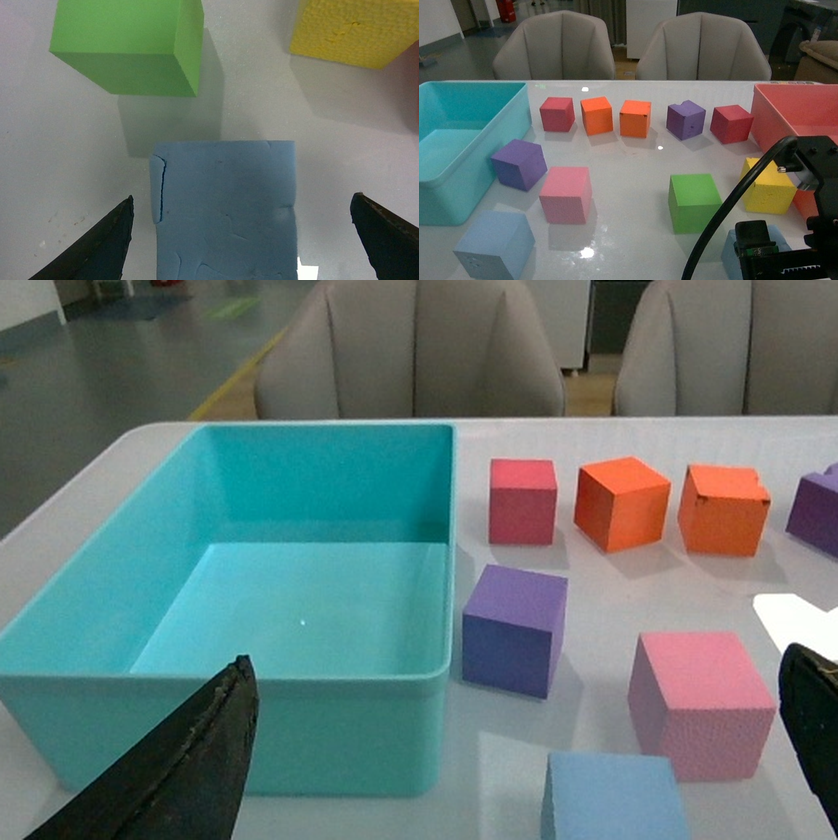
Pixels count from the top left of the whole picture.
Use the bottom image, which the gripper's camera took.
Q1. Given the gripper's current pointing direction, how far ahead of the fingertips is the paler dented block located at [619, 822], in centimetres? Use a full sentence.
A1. In the pointing direction, the distance still to close between the jaws and the paler dented block located at [619, 822] is 10.0 cm.

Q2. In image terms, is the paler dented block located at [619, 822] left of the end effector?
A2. no

